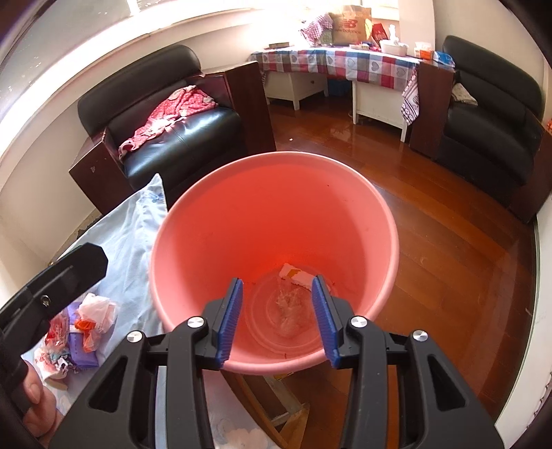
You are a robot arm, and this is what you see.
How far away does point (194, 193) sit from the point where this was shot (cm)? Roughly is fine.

23 cm.

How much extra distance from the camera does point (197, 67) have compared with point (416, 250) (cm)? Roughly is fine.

32 cm.

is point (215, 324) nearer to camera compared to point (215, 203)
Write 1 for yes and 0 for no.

1

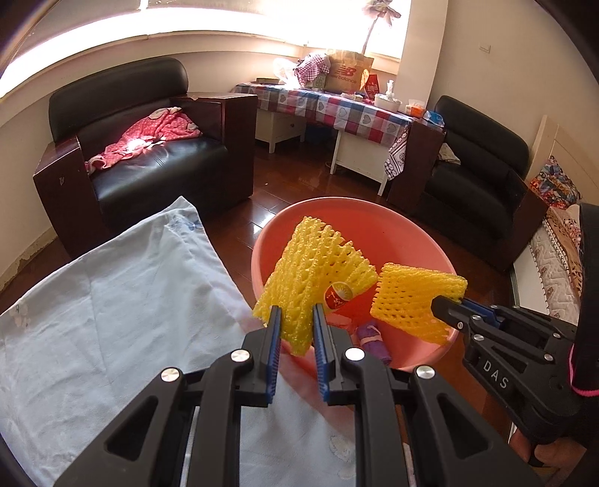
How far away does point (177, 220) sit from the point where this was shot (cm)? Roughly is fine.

27 cm.

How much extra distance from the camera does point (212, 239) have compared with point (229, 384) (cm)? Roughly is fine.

89 cm.

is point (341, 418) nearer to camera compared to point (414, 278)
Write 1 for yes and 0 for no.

1

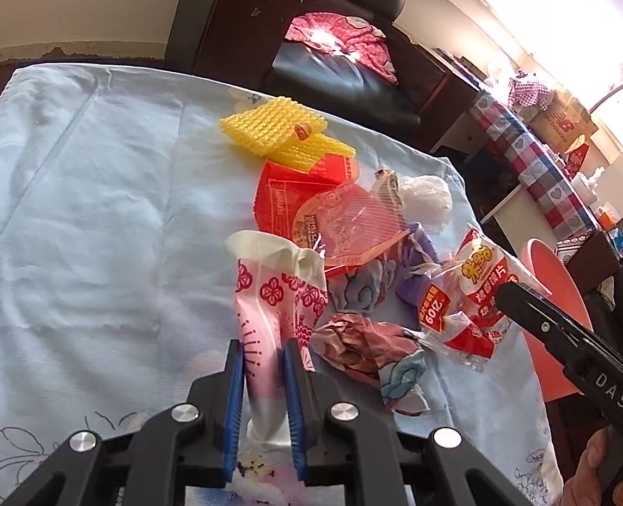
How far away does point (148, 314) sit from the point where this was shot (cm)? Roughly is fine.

16 cm.

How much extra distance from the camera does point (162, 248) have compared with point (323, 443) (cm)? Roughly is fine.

12 cm.

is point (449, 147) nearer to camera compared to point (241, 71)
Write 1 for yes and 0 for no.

0

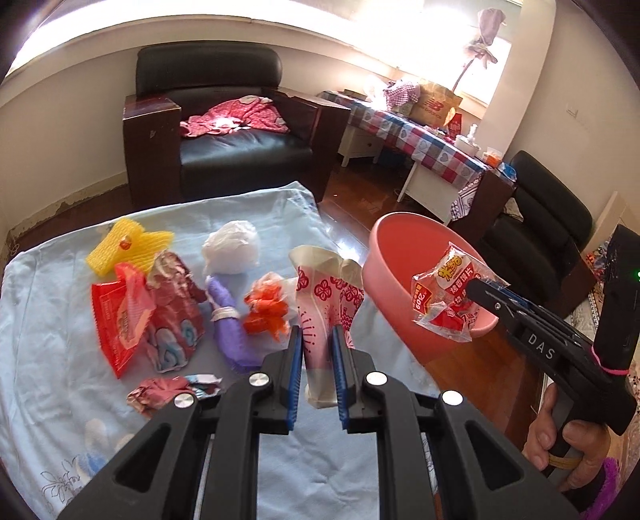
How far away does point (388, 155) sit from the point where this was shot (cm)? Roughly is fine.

197 cm.

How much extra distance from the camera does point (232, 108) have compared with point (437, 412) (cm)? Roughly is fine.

88 cm.

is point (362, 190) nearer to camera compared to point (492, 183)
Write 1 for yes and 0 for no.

0

